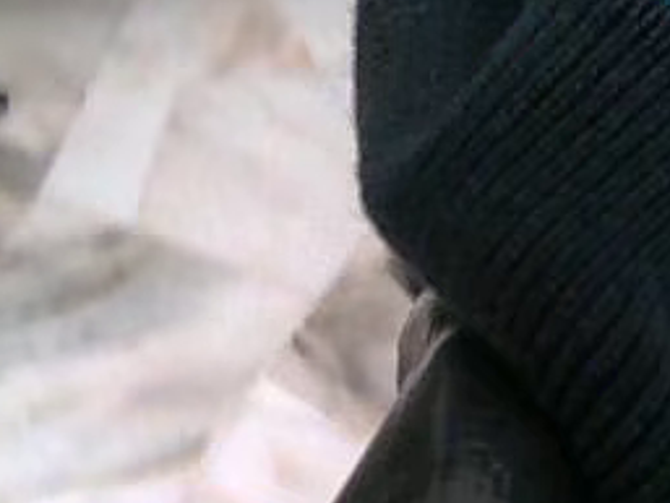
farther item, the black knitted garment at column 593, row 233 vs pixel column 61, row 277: pixel column 61, row 277
